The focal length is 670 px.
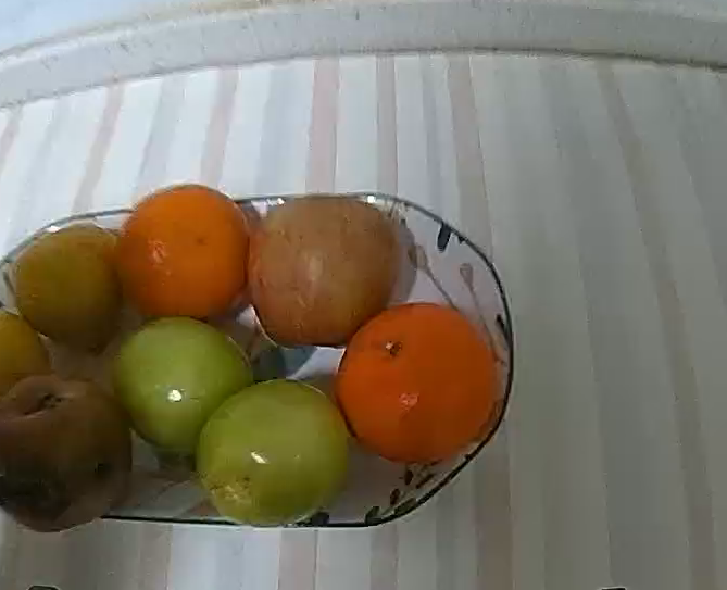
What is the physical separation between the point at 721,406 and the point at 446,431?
0.146m

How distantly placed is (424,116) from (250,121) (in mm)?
103

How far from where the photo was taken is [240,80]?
16.38 inches

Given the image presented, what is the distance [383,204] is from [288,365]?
89 millimetres

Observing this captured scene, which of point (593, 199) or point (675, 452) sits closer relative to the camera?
point (675, 452)

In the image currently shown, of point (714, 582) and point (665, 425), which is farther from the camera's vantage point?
point (665, 425)

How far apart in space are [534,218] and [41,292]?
244mm

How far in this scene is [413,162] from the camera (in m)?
0.367

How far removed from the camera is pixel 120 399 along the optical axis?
0.833 feet

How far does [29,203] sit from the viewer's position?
0.384 metres

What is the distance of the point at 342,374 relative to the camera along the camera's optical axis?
25.6cm

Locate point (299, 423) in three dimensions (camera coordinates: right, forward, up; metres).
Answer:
(-0.022, 0.229, -0.044)

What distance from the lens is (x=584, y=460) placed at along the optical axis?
10.89 inches

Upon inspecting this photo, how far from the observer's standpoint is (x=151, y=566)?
0.267 m

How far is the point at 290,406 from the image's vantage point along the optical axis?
0.764ft

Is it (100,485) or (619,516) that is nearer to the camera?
(100,485)

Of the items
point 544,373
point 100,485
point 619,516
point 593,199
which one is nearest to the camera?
point 100,485

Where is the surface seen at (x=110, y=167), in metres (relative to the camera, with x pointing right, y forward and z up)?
(-0.153, 0.390, 0.082)

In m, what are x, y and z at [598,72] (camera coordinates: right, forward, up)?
(0.149, 0.398, 0.147)

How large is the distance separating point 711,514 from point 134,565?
0.851 feet

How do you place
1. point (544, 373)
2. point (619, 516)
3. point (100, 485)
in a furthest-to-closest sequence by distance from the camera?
1. point (544, 373)
2. point (619, 516)
3. point (100, 485)

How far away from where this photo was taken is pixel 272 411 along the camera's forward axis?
0.231 m

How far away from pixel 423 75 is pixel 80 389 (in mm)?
279
